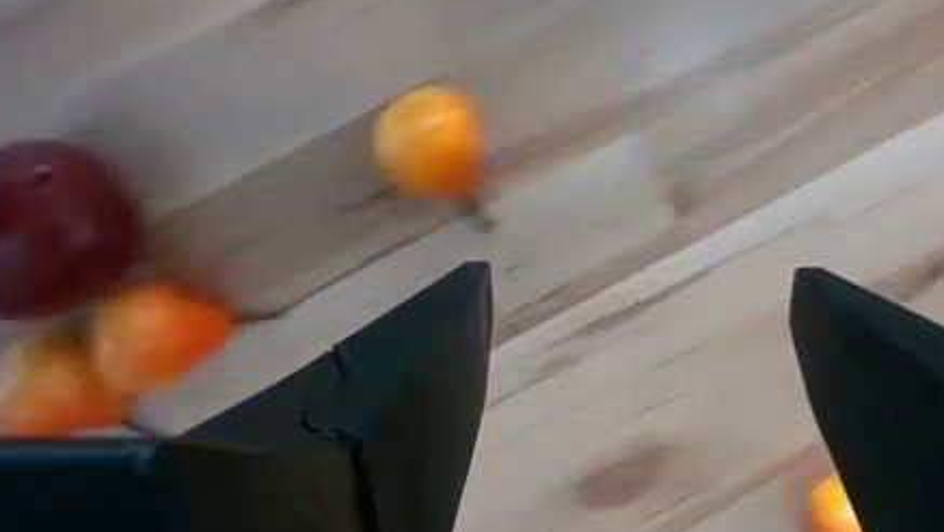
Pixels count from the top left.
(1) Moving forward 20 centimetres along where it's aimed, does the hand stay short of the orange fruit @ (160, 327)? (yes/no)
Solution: No.
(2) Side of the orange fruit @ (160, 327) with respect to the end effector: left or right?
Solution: left
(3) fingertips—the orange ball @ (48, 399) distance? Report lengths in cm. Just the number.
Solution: 18.5
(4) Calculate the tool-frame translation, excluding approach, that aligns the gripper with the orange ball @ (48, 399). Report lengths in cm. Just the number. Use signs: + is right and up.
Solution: -15.9, -6.9
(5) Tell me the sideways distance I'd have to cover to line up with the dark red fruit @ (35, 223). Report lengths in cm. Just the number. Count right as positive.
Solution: -14.9
